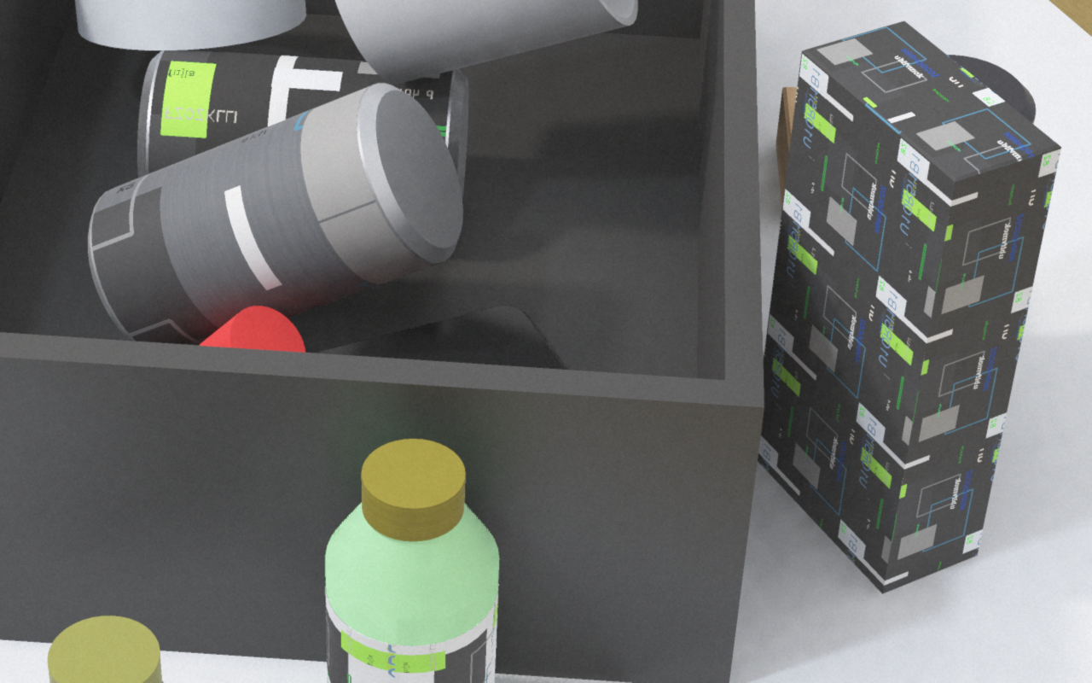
I'm wondering how far the can seen at (278,219) is from point (682,348). Use cm. No need to be exact. Use a full sentence.
In the real scene, point (682,348) and the can seen at (278,219) are separated by 17 cm, point to point.

I'm wondering how far the box seen at (899,299) is from point (40,366). Use cm. No need to be exact. Use a full sentence.
In the real scene, point (40,366) and the box seen at (899,299) are separated by 27 cm, point to point.

I'm wondering how far point (716,126) is from the bottle seen at (411,575). Use cm. No need to be exact. Use a full sentence.
In the real scene, the bottle seen at (411,575) and point (716,126) are separated by 26 cm, point to point.

I'm wondering how far point (766,259) is from point (330,204). Use cm. No need to be exact. Use a full sentence.
In the real scene, point (330,204) and point (766,259) are separated by 22 cm, point to point.

I'm wondering how far point (561,348) is from point (502,482). Use cm. No need to be exact. Use a full sentence.
In the real scene, point (502,482) and point (561,348) are separated by 18 cm, point to point.

From the camera, how far is the bottle seen at (411,575)? Use cm. No need to be exact. Use a full sentence.
Seen from the camera, the bottle seen at (411,575) lies at a depth of 73 cm.

